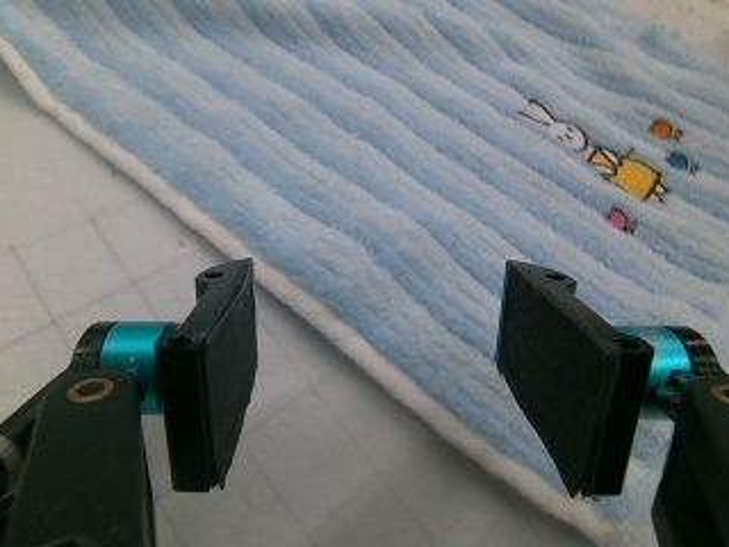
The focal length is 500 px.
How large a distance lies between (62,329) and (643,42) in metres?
0.281

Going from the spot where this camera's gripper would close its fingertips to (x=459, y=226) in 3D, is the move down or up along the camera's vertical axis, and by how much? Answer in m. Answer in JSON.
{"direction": "up", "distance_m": 0.022}

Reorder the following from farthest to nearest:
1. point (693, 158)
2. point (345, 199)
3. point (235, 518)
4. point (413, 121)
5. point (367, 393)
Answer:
point (693, 158), point (413, 121), point (345, 199), point (367, 393), point (235, 518)

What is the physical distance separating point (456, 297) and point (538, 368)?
0.053 metres

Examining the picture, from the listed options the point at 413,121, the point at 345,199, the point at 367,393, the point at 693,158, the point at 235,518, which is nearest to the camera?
the point at 235,518

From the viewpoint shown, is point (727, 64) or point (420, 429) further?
point (727, 64)

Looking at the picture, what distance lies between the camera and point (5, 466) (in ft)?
0.192

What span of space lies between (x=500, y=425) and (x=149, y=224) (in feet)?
0.340

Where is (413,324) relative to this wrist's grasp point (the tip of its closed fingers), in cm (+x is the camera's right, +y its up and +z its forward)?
(1.1, -0.6, 1.6)

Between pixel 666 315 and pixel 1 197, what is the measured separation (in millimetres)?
192

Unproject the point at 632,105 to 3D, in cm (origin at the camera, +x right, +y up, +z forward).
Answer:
(11.3, 7.1, 21.6)

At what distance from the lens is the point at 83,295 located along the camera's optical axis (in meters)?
0.115

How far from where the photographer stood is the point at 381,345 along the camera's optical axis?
124 millimetres

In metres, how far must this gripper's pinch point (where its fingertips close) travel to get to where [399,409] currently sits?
0.026

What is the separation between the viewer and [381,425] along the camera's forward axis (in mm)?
114

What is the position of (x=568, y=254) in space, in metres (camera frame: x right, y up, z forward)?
(0.063, 0.006, 0.158)

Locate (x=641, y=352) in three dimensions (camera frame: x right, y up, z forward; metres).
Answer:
(0.036, -0.010, 0.067)

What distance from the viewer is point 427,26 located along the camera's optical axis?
20.9cm

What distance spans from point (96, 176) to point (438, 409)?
112mm

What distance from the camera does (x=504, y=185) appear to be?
16.8 cm

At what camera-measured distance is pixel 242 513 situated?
0.319ft

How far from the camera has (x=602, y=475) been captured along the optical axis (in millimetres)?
72

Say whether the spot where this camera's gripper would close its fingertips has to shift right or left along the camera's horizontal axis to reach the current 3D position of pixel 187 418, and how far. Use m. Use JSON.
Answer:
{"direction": "left", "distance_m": 0.027}

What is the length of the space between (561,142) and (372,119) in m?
0.073

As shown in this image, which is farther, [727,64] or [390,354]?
[727,64]

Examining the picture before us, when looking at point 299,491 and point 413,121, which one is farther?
point 413,121

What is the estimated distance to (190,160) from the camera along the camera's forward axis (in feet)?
0.478
